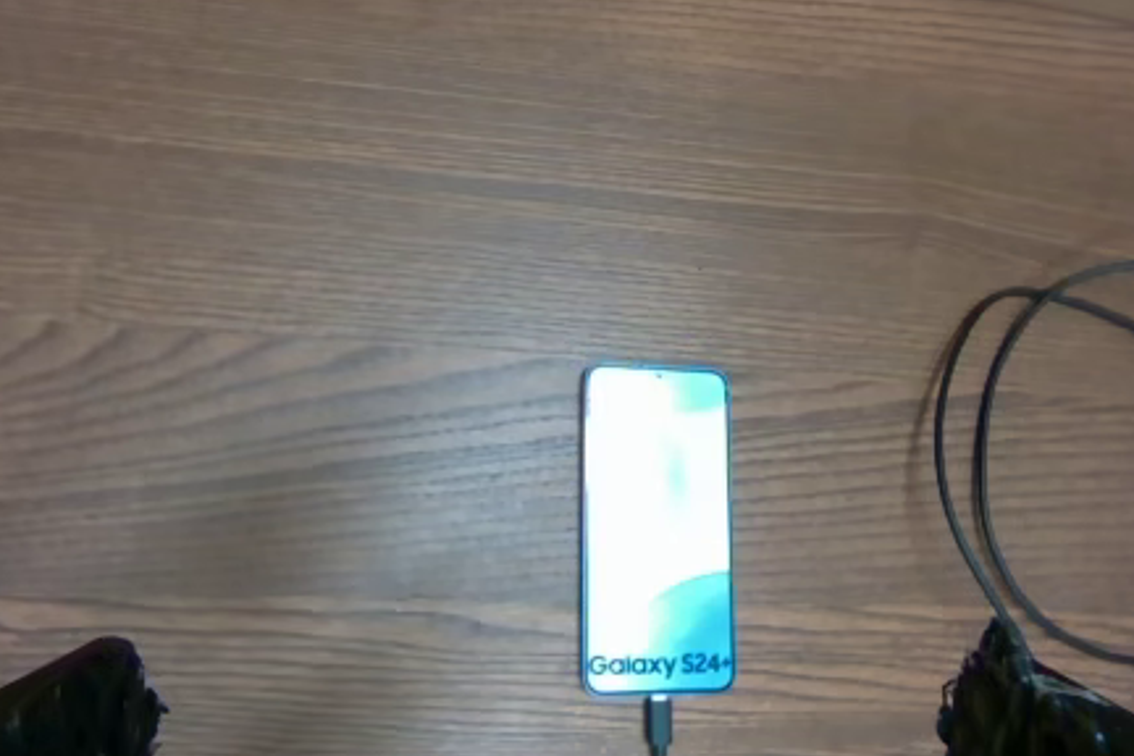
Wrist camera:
Question: To pick up the phone located at (654,408), how wide is it across?
Answer: It measures about 74 millimeters.

Question: The phone located at (654,408) — depth?
Answer: 426 millimeters from the camera.

Question: Actual length of the phone located at (654,408), please.
Answer: around 155 millimeters

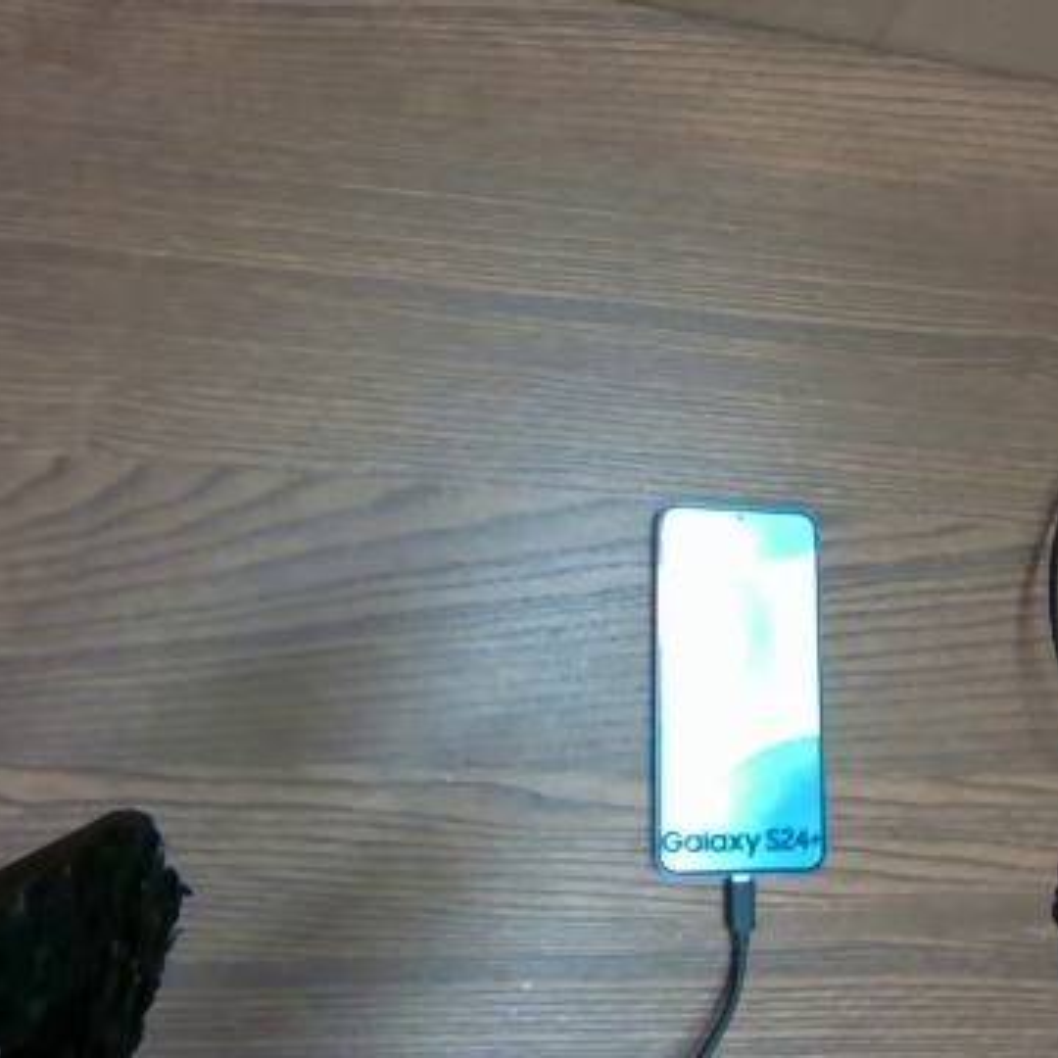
Question: The phone located at (736,553) — depth?
Answer: 426 millimeters from the camera.

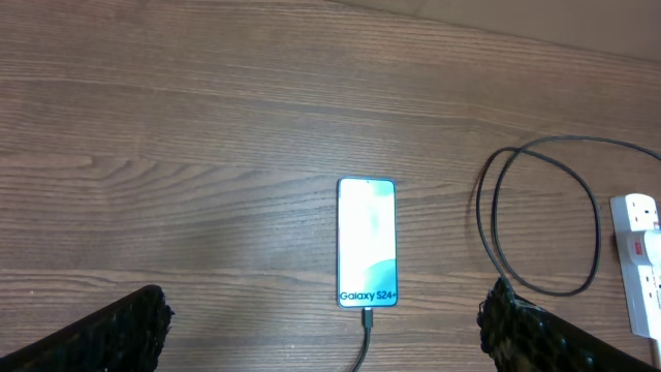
Question: The phone located at (366,194) — depth?
Answer: 425 millimeters from the camera.

